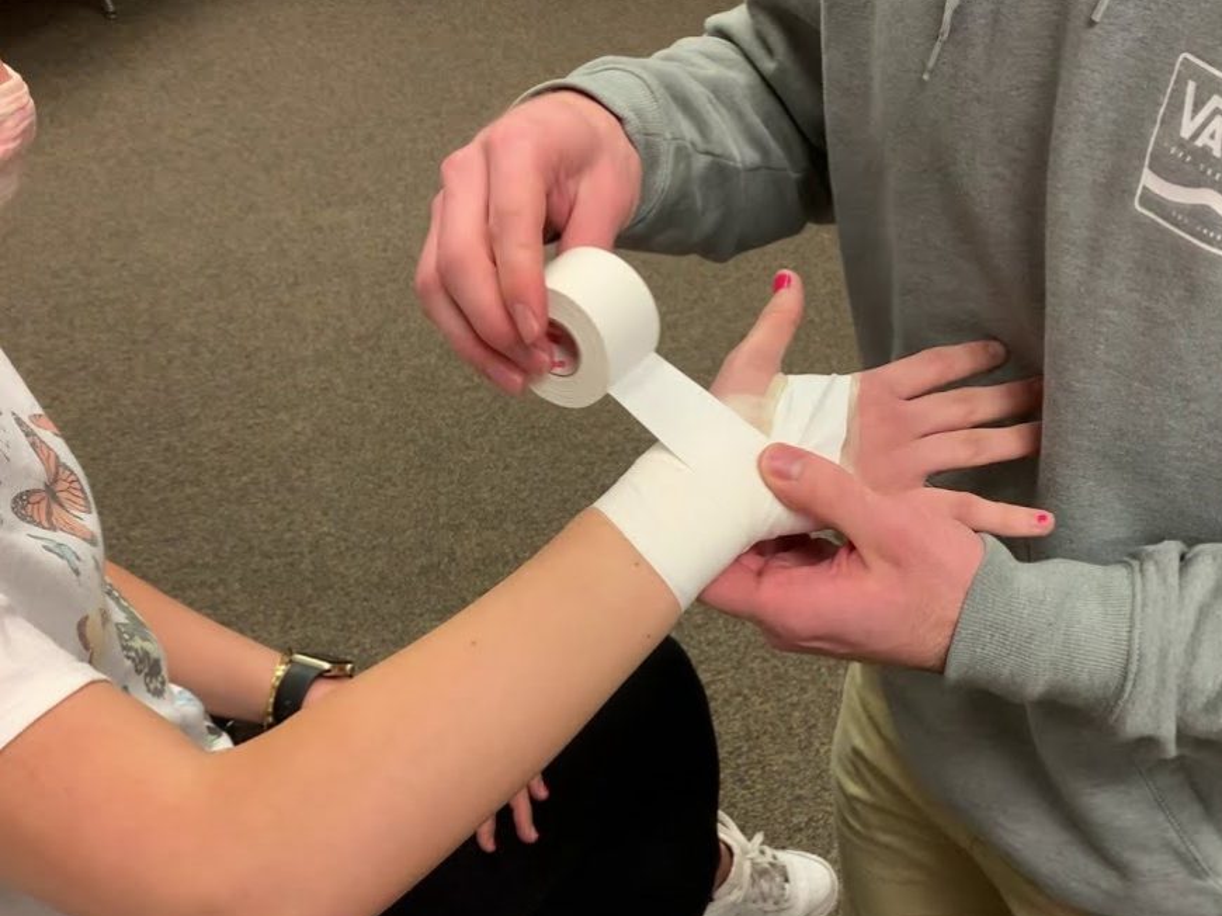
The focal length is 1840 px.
The wristwatch — depth? Measure in centimetres. Answer: 93.6
what depth is the surface at <943, 298> at
Measure in centimetres. Answer: 76.8
How far from the camera would you say the surface at <379, 725> is? Measure in centimetres. Answer: 68.7
Let me check the distance from the surface at <943, 298> to the wristwatch seen at <299, 683>. Measure in centimetres. Answer: 39.3
At what distance from the camera does the surface at <747, 382> appear? Measure in centimetres. Answer: 78.3
What depth would a depth sensor at the camera report for the surface at <1156, 635>? Measure in centimetres. Answer: 68.9
